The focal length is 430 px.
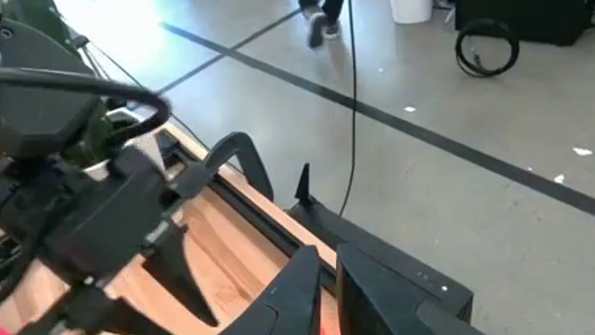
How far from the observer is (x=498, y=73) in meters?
2.116

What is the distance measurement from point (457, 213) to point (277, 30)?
211.2 centimetres

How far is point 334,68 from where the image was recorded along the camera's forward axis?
2544mm

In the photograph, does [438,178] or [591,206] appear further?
[438,178]

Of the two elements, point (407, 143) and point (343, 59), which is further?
point (343, 59)

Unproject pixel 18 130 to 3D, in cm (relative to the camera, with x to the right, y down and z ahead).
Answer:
(-13.0, -1.7, 19.3)

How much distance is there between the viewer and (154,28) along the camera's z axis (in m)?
3.809

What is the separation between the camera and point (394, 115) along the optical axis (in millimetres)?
2075

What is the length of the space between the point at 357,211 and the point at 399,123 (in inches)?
22.59

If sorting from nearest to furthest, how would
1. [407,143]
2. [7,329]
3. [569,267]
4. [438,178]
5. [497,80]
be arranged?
[7,329]
[569,267]
[438,178]
[407,143]
[497,80]

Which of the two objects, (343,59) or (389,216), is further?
(343,59)

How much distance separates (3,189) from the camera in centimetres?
24.0

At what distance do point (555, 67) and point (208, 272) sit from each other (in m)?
2.147

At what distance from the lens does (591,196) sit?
147.4 cm

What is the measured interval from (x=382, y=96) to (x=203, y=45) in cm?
166.2

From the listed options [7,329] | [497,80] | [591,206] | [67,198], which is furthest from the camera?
[497,80]

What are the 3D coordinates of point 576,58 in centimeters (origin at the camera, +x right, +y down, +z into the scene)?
(134.8, -52.7, 207.4)

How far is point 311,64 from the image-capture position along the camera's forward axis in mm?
2650

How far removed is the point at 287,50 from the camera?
2882 mm

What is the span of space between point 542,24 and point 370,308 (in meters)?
2.510

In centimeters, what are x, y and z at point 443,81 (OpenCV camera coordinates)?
(74.9, -43.6, 218.9)

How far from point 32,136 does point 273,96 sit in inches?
91.11

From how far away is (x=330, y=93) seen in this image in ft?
7.753
